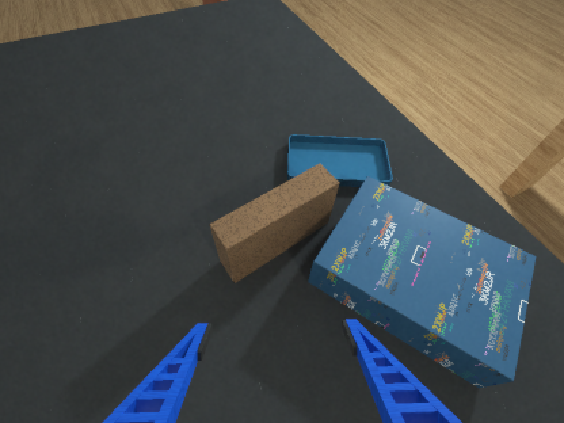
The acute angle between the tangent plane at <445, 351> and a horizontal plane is 90 deg.
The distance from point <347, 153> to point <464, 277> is 0.295 meters.
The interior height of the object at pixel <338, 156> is 0.017 meters.
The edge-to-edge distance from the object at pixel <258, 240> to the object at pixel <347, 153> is 0.043 meters.
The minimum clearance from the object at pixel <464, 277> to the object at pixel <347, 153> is 0.032 meters.
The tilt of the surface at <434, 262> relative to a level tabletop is 0 deg.
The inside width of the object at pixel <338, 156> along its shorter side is 0.098 meters.
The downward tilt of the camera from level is 57 deg.
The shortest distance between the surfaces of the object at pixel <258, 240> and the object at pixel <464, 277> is 0.022 meters.
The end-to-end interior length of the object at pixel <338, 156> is 0.177 meters.
